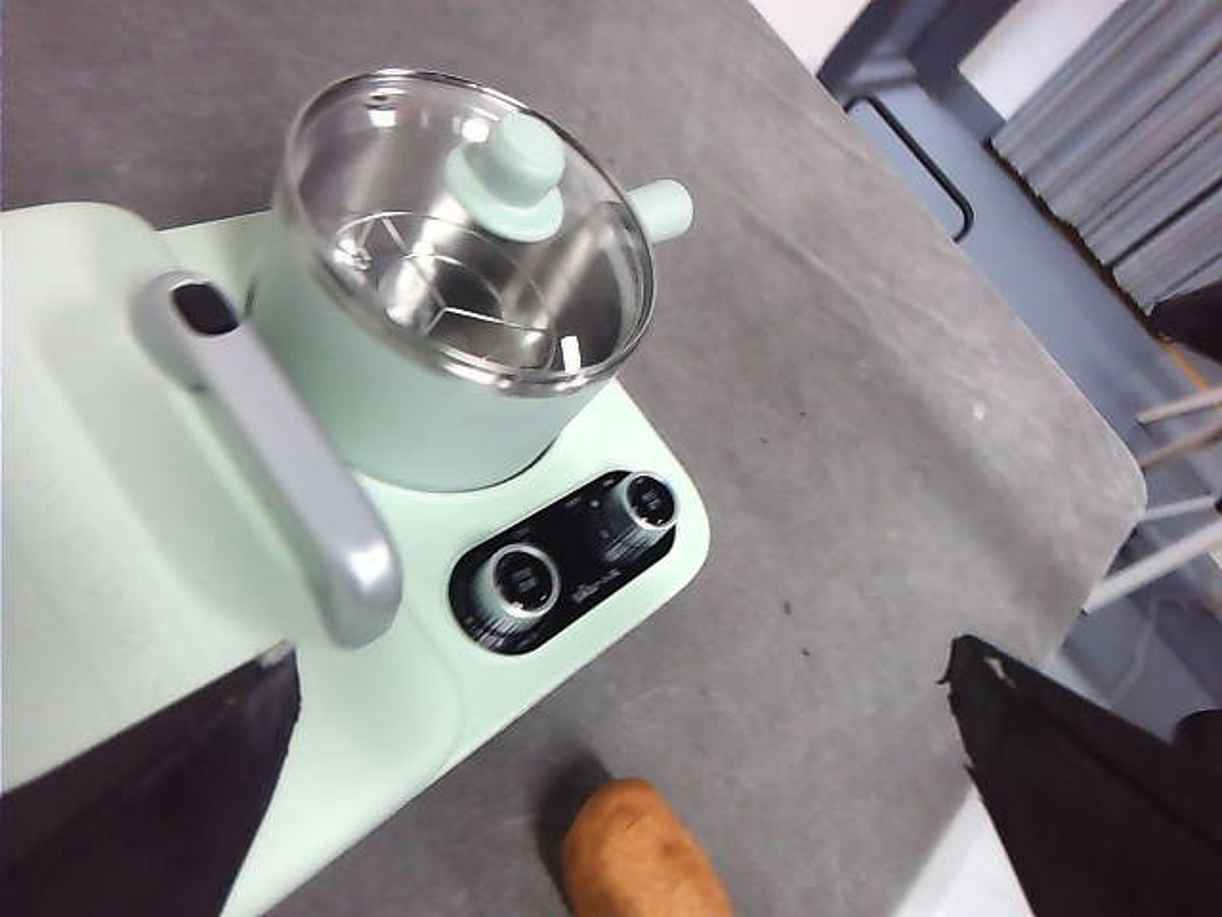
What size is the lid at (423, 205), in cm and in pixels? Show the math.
Real span ≈ 15.5 cm
Edges: (290, 131), (643, 329)
Span in the image = √((643 − 290)² + (329 − 131)²) = 405 px
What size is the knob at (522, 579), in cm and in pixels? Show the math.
Real span ≈ 3.8 cm
Edges: (481, 621), (547, 555)
Span in the image = √((547 − 481)² + (621 − 555)²) = 93 px
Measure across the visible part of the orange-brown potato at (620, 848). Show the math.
Real span ≈ 5.8 cm
Edges: (564, 848), (701, 848)
Span in the image = 701 − 564 = 137 px
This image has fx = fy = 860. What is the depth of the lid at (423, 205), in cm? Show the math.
Depth = focal length × real span / span in the image = 860 × 15.5 / 405 = 32.9 cm
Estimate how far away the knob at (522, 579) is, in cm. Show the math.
Depth = focal length × real span / span in the image = 860 × 3.8 / 93 = 35.1 cm
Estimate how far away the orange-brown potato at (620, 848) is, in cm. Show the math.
Depth = focal length × real span / span in the image = 860 × 5.8 / 137 = 36.4 cm
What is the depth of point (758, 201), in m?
0.745
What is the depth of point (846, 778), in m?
0.487
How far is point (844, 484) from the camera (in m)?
0.613
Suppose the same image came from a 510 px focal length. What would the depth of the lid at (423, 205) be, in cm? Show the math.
Depth = focal length × real span / span in the image = 510 × 15.5 / 405 = 19.5 cm
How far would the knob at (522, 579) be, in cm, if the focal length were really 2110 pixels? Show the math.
Depth = focal length × real span / span in the image = 2110 × 3.8 / 93 = 86.2 cm
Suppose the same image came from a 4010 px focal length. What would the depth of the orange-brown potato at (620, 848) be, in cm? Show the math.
Depth = focal length × real span / span in the image = 4010 × 5.8 / 137 = 169.8 cm
